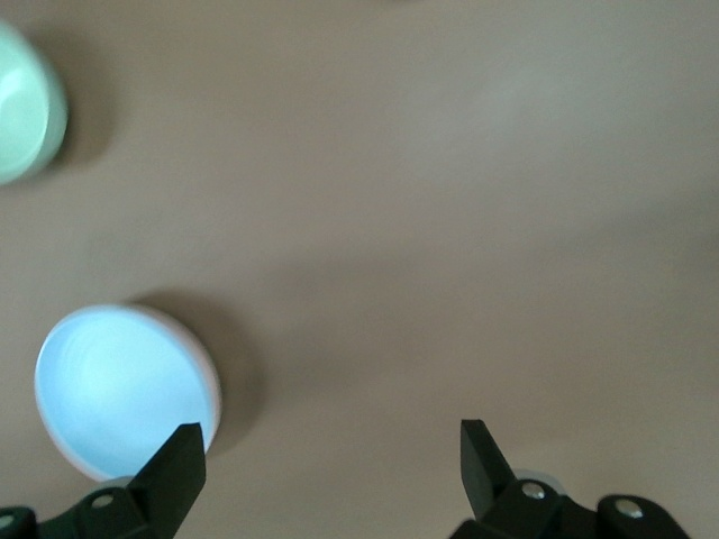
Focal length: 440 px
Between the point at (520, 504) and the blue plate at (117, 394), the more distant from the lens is the blue plate at (117, 394).
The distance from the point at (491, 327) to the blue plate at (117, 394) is 0.392 m.
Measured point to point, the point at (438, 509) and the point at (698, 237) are 0.383 m apart.
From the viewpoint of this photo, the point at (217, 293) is 0.456 m away.
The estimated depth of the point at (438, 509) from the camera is 0.475 m.
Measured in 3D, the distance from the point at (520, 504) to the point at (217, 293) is 0.405 m.
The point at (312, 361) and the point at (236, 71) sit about 0.300 m from each other.
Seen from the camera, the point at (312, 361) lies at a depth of 0.460 m.
